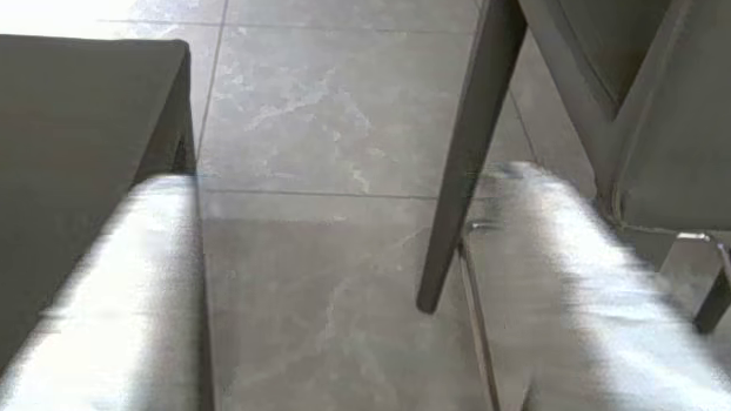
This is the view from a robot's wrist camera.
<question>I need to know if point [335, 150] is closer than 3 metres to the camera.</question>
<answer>Yes.</answer>
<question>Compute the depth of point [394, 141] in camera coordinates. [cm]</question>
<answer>Its depth is about 138.7 centimetres.</answer>
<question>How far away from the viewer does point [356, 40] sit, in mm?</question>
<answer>Close to 1664 millimetres.</answer>
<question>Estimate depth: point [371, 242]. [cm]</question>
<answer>Maybe 118.3 centimetres.</answer>
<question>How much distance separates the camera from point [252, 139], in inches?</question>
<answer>About 53.5 inches.</answer>
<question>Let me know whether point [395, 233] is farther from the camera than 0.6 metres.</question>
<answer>Yes.</answer>
